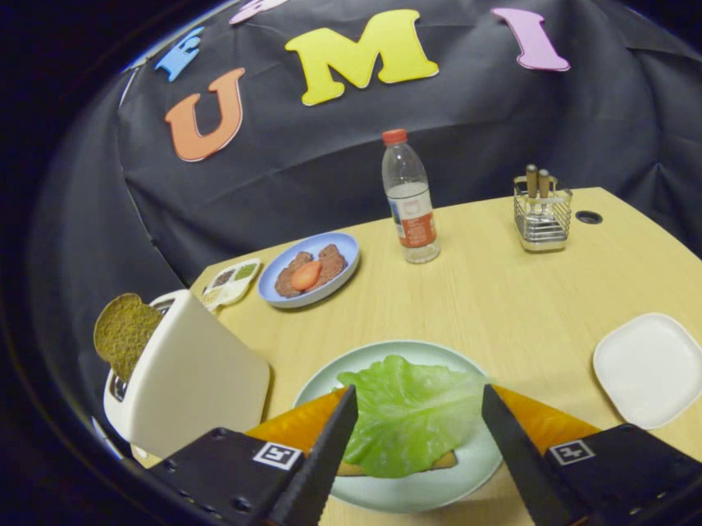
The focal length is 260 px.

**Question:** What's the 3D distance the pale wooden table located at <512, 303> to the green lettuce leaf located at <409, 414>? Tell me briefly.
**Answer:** That's roughly 21 centimetres.

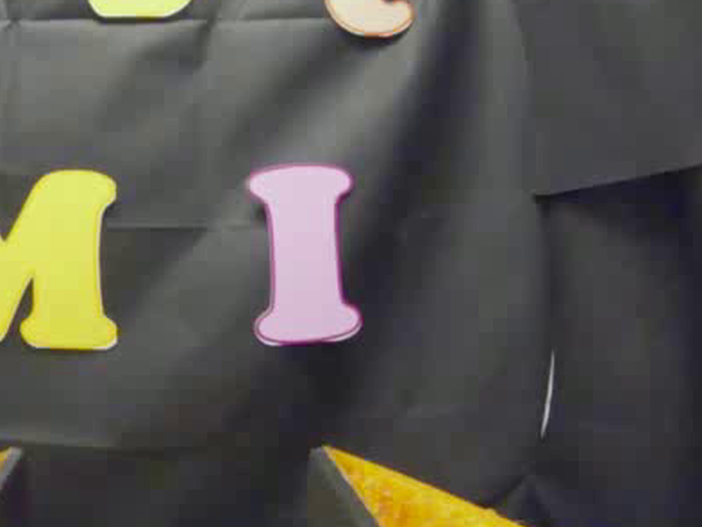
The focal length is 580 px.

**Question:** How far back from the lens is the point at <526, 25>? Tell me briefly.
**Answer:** About 92 centimetres.

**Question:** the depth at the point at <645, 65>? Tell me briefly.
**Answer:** Somewhere near 69 centimetres.

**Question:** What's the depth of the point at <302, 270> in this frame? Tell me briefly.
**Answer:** About 88 centimetres.

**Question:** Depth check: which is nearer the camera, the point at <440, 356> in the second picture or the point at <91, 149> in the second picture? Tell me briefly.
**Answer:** The closer one is the point at <91, 149> in the second picture.

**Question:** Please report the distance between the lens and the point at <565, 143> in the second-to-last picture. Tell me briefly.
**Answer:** About 49 centimetres.

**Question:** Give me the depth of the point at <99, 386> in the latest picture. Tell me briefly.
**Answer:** The camera is 80 centimetres from the point at <99, 386> in the latest picture.

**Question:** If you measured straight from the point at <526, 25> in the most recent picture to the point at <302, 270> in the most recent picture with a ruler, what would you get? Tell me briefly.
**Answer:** ~63 centimetres

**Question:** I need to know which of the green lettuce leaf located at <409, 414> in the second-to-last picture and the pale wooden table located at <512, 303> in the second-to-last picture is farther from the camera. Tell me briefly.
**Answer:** That's the pale wooden table.

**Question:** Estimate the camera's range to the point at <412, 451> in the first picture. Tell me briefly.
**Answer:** About 15 centimetres from the camera.

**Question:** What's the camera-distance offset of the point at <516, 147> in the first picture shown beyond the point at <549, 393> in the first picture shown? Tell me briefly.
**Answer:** By about 38 centimetres.

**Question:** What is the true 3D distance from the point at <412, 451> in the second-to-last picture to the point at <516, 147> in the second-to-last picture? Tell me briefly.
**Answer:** They're about 77 centimetres apart.

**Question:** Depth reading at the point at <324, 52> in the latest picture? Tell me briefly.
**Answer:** Roughly 91 centimetres from the viewpoint.

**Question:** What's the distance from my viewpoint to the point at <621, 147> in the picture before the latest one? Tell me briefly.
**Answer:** Estimated at 40 centimetres.

